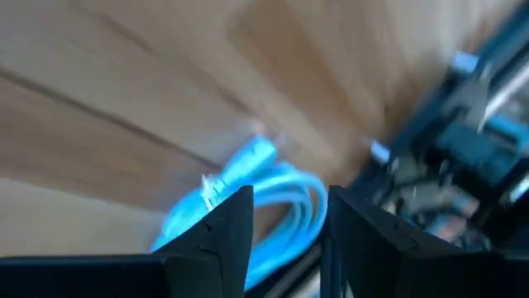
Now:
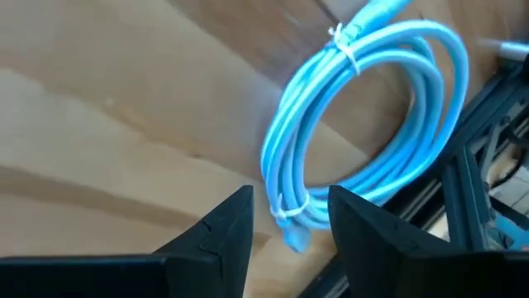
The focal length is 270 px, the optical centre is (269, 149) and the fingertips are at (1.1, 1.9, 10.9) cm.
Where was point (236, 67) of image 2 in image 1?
[106, 210]
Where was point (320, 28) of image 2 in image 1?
[195, 171]
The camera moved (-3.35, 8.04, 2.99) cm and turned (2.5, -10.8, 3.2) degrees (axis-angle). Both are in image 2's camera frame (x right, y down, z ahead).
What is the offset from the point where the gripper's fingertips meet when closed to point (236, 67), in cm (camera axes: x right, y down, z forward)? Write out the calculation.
Match in image 1: (106, 210)
Lens distortion: small
Without the rotation = (106, 210) rotated by (-2.5, 10.8, -3.2) degrees = (171, 224)
Shift in y = 224 - 67 = 157 px
Pixels from centre = 224 - 149 = 75 px
Depth = (focal length × move down - pixels from centre × move ahead) / shift = (270 × 8.04 - 75 × 2.99) / 157 = (2170.8 - 224.25) / 157 = 1946.55 / 157 = 12.4 cm
Right of the camera = (x - centre x) × depth / focal length = (236 - 269) × 12.4 / 270 = -1.5 cm
Down from the camera = (y - centre y) × depth / focal length = (67 - 149) × 12.4 / 270 = -3.8 cm
From the fingertips = (right, down, depth) - fingertips = (-1.5, -3.8, 12.4) - (1.1, 1.9, 10.9) = (-2.6, -5.7, 1.5) cm
Would closing now pinch that exact spot? no
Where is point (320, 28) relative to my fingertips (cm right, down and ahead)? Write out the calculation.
Match in image 1: (195, 171)
Lens distortion: small
Without the rotation = (195, 171) rotated by (-2.5, 10.8, -3.2) degrees = (249, 185)
Shift in y = 185 - 28 = 157 px
Pixels from centre = 185 - 149 = 36 px
Depth = (focal length × move down - pixels from centre × move ahead) / shift = (270 × 8.04 - 36 × 2.99) / 157 = (2170.8 - 107.64) / 157 = 2063.16 / 157 = 13.1 cm
Right of the camera = (x - centre x) × depth / focal length = (320 - 269) × 13.1 / 270 = 2.5 cm
Down from the camera = (y - centre y) × depth / focal length = (28 - 149) × 13.1 / 270 = -5.9 cm
From the fingertips = (right, down, depth) - fingertips = (2.5, -5.9, 13.1) - (1.1, 1.9, 10.9) = (1.4, -7.8, 2.2) cm
Would closing now pinch that exact spot? no
